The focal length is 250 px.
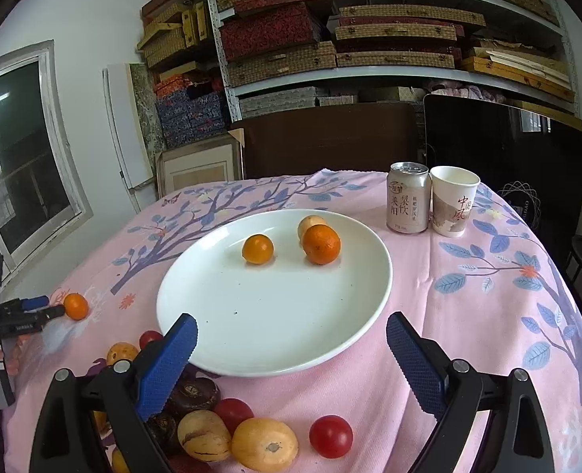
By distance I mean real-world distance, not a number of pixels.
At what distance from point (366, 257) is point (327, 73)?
1.001m

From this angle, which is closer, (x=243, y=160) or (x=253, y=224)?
(x=253, y=224)

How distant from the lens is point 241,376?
0.150 meters

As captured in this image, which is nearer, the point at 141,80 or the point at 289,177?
the point at 289,177

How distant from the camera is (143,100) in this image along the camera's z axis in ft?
3.957

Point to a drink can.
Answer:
[407,197]

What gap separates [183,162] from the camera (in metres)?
1.292

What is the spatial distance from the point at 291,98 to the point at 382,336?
1155 millimetres

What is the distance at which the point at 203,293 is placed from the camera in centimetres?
27.4

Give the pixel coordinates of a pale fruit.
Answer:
(308, 223)

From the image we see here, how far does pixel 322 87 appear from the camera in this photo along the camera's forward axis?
3.479 ft

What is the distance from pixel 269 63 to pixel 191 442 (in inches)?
49.56

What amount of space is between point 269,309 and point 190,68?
5.309 ft

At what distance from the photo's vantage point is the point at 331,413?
0.145m

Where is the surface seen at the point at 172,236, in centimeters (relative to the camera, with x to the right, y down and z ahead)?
(-23.1, -0.3, 43.7)

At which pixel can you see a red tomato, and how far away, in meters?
(331, 436), 0.113 meters

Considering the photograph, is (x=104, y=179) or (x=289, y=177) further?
(x=104, y=179)

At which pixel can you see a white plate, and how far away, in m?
(275, 326), 0.222 m

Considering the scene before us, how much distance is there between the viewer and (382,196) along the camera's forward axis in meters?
0.420

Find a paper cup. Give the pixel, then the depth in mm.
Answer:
[453,200], 259 mm

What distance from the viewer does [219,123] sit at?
1265 millimetres

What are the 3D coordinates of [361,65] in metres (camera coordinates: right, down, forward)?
(0.302, -0.746, 0.839)
